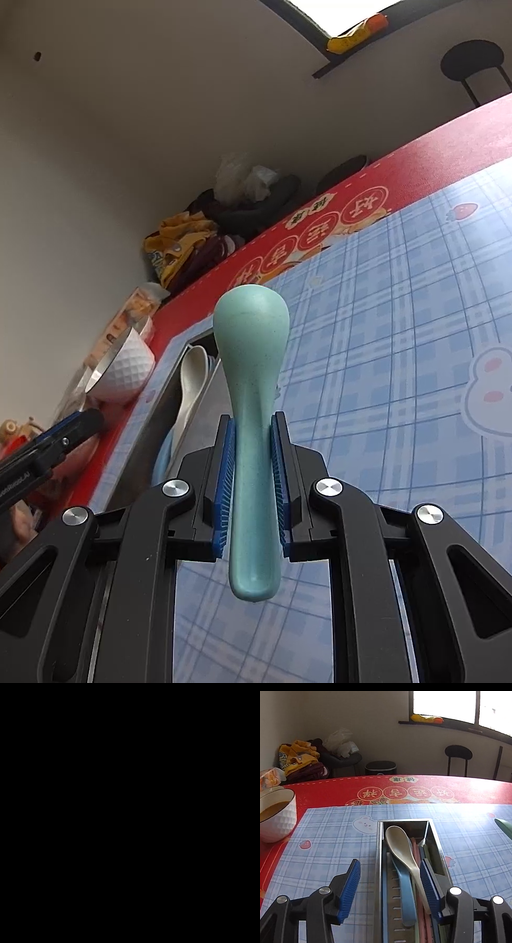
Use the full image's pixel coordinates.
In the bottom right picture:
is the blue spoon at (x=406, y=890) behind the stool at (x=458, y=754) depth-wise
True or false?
false
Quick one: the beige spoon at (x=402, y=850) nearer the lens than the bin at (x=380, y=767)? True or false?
true
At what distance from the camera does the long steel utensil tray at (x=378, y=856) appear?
approx. 19.9 centimetres
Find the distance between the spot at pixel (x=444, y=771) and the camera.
approx. 122.9 centimetres
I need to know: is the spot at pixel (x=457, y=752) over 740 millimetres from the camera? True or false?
true
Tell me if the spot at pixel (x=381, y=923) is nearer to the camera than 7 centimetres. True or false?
false
